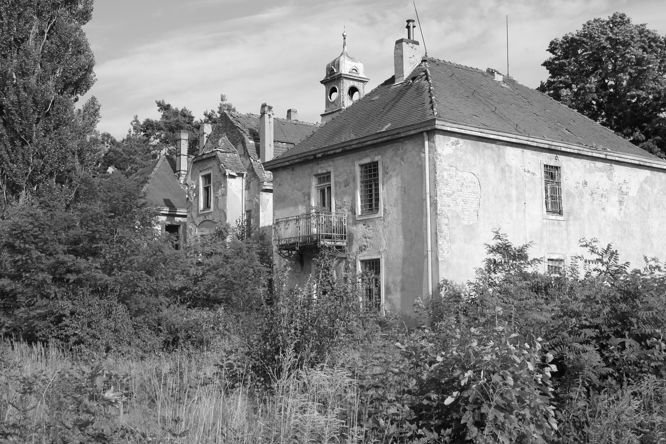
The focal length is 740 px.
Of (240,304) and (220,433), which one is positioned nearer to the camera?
(220,433)

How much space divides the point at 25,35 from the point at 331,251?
12.4m

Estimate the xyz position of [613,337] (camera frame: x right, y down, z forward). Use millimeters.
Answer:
(3317, 1364, 8834)

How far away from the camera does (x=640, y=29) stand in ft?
102

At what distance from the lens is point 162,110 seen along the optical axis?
5739 cm

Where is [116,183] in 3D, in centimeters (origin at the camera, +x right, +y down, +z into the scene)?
(-488, -87, 1657)

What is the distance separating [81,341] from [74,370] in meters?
6.10

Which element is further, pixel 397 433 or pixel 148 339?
pixel 148 339

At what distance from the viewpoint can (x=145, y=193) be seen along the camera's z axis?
17755 millimetres

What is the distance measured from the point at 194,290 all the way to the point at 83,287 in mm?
4283

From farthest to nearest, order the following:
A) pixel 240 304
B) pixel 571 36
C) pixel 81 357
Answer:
pixel 571 36 → pixel 240 304 → pixel 81 357

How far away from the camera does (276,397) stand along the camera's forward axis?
25.7 feet

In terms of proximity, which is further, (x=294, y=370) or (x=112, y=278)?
(x=112, y=278)

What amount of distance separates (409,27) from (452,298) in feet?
33.7

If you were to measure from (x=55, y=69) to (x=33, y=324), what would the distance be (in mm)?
11644

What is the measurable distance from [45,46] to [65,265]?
37.6 feet

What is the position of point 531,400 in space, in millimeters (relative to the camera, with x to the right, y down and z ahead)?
(1791, 1608, 6751)

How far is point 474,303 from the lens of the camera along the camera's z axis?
16.1m

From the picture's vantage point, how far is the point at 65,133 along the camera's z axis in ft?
78.6

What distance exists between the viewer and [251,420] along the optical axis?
7.98 m

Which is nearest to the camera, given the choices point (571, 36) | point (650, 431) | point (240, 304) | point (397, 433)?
point (397, 433)

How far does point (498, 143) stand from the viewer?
2089cm

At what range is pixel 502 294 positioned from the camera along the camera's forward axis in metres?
14.0
